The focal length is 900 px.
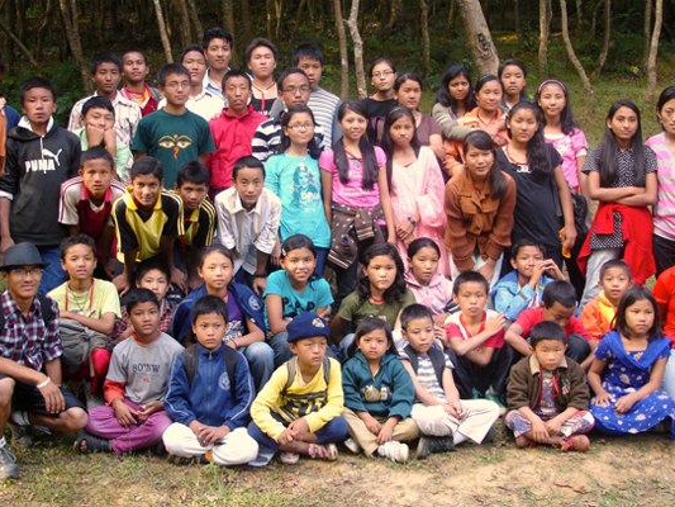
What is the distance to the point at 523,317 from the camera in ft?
17.6

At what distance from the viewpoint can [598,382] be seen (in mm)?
5113

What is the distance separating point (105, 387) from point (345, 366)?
1311mm

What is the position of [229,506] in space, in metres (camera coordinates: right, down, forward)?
(-0.50, 1.17, 4.17)

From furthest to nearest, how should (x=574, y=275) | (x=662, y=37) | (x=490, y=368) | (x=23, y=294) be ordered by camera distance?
(x=662, y=37) > (x=574, y=275) > (x=490, y=368) > (x=23, y=294)

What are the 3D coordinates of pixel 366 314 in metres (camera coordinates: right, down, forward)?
(0.17, 0.37, 5.34)

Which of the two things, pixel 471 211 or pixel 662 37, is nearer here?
pixel 471 211

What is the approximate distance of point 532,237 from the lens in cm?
596

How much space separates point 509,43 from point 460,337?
12.0 meters

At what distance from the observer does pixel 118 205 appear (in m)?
5.19

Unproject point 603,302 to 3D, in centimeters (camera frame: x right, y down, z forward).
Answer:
(163, 30, 550)

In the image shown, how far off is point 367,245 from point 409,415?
146 centimetres

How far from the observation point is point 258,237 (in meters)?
5.66

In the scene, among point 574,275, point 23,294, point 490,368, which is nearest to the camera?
point 23,294

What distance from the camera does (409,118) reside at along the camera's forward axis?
5931 millimetres

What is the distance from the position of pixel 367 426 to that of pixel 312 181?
1806mm

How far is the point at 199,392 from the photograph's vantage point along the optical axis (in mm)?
4702

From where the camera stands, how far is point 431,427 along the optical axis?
475cm

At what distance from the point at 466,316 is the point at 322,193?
1.33 m

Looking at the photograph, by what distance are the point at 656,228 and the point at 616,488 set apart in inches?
83.3

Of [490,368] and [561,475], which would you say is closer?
[561,475]

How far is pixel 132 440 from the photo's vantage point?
4.68 meters

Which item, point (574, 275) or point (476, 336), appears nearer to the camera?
point (476, 336)
